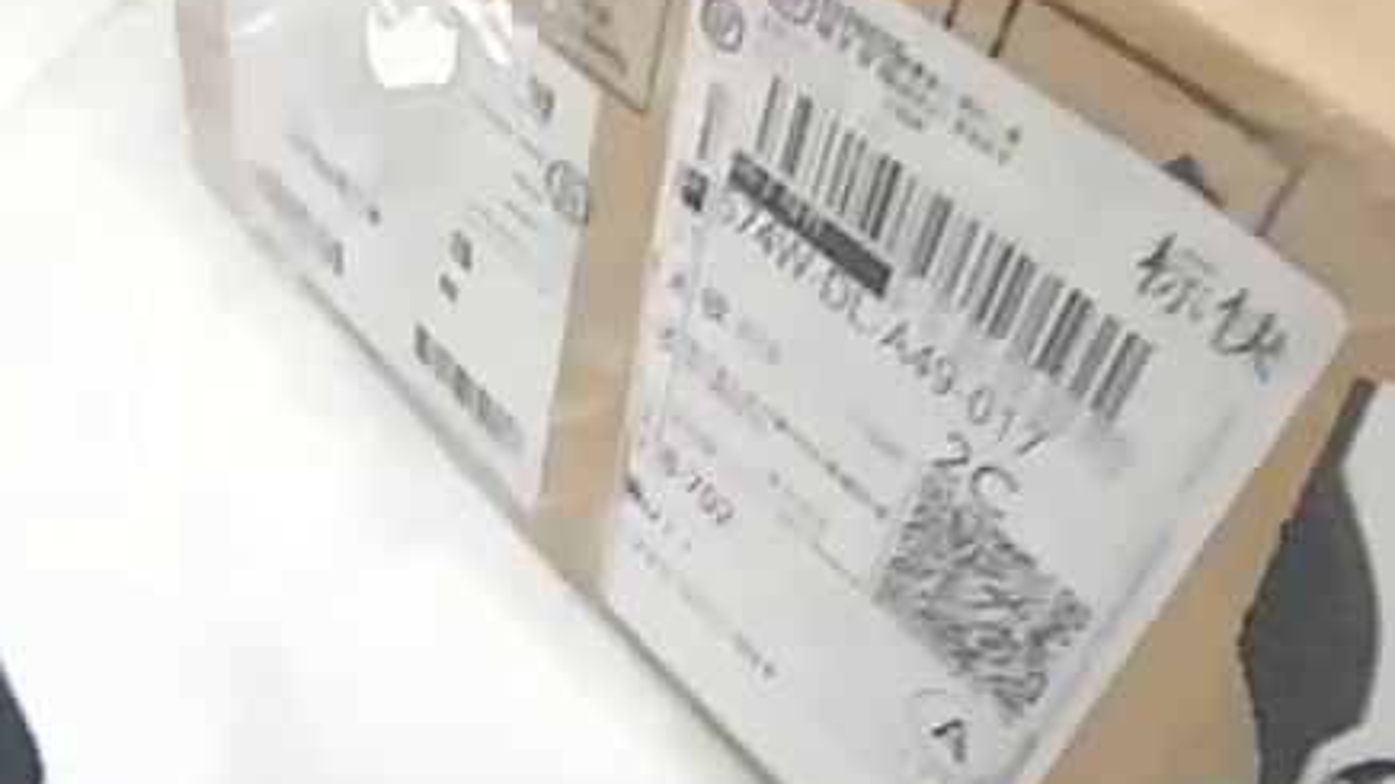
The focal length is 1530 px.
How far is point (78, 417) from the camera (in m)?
0.298
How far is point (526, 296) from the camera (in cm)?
24.1
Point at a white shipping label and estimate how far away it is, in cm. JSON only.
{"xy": [958, 379], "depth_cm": 17.7}
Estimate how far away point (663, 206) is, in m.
0.205
